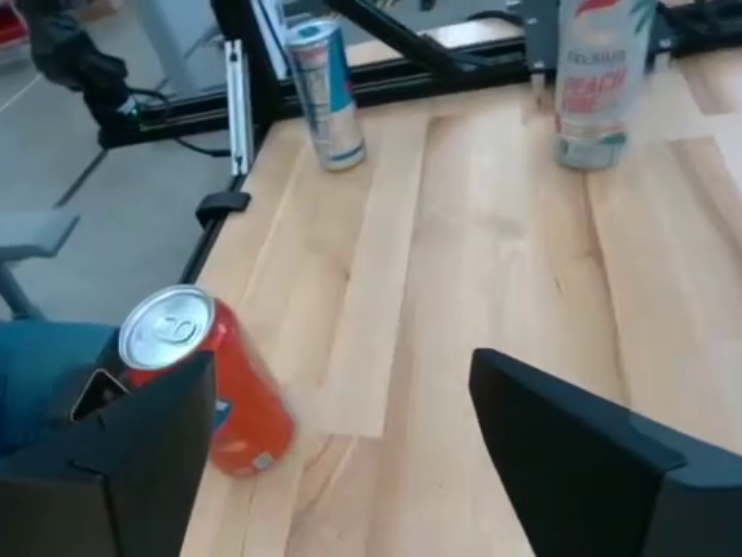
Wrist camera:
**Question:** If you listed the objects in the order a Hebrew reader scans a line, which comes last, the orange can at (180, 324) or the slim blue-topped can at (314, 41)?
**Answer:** the orange can

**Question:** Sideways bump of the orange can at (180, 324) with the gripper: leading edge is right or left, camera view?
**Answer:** left

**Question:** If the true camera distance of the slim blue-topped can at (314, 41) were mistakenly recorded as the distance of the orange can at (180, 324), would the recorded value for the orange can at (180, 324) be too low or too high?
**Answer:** too high

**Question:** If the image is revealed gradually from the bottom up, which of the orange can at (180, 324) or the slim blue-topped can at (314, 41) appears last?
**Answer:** the slim blue-topped can

